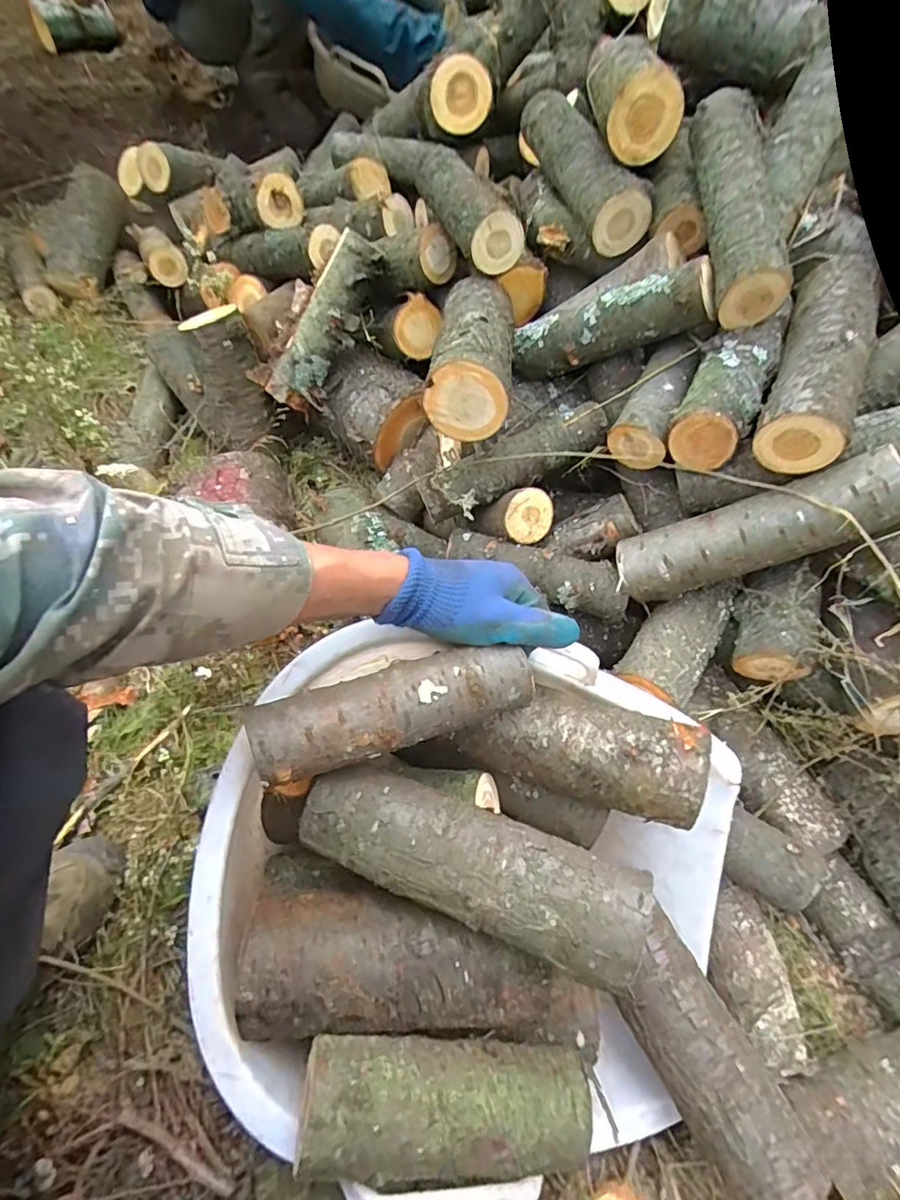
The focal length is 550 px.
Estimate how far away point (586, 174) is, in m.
0.600
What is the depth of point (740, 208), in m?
0.493
